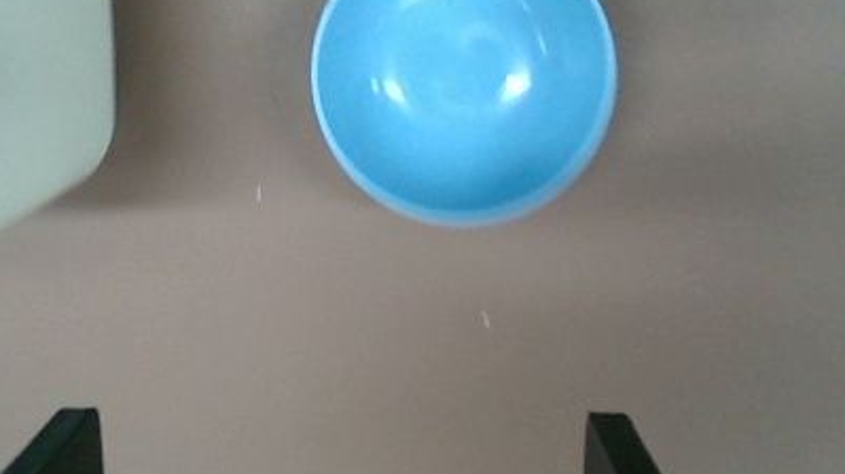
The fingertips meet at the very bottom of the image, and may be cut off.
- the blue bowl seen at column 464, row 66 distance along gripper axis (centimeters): 24.6
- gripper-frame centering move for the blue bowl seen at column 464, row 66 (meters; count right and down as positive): +0.044, -0.082
